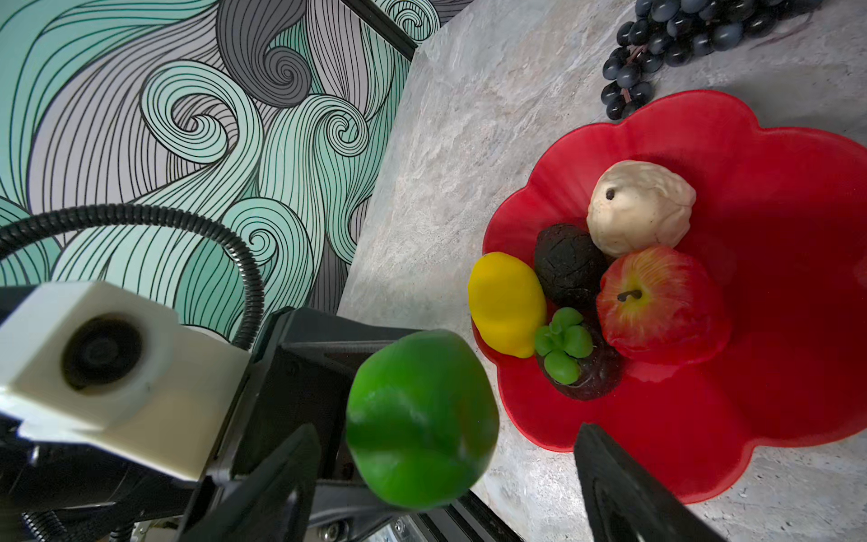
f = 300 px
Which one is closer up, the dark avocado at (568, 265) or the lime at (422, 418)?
It looks like the lime is nearer.
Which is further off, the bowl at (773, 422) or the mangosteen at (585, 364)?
My answer is the mangosteen.
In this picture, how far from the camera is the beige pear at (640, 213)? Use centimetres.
Roughly 19.1 centimetres from the viewpoint.
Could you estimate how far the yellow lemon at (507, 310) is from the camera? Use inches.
9.8 inches or so.
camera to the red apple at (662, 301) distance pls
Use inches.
Around 6.8 inches.
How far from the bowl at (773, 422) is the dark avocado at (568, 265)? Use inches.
That's roughly 5.2 inches.
